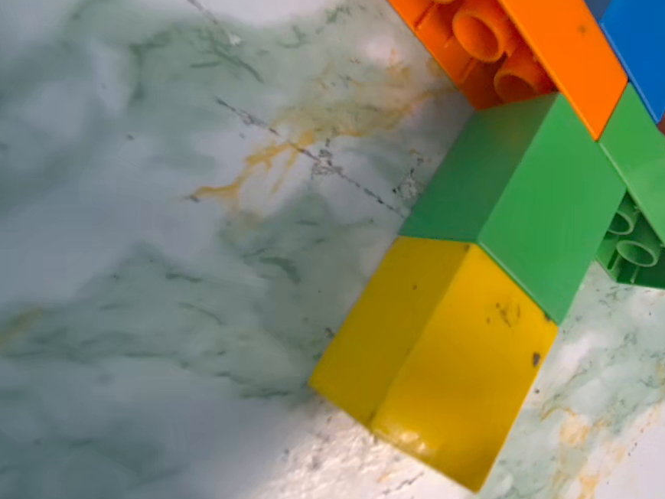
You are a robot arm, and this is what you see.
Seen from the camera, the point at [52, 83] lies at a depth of ten centimetres.
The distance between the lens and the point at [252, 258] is eleven centimetres.
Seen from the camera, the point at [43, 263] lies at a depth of ten centimetres.
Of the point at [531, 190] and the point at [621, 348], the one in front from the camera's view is the point at [531, 190].
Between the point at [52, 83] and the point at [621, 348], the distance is seventeen centimetres.
